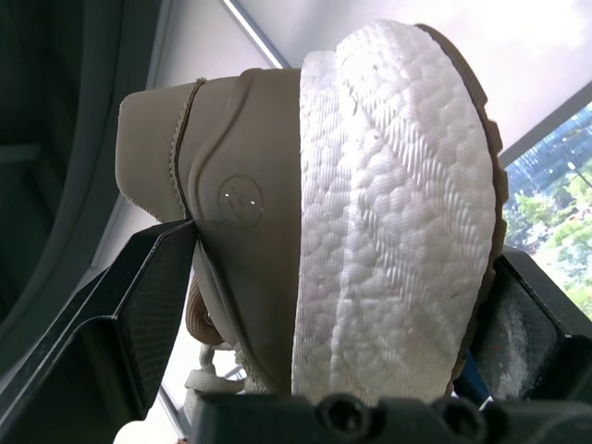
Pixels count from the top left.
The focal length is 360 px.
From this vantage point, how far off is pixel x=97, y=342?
about 6.1 centimetres

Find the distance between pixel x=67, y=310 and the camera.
about 6.3 centimetres

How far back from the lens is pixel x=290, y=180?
about 8.2 centimetres

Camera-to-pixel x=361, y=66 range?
about 8.2 centimetres

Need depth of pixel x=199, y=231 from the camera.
about 9.6 centimetres

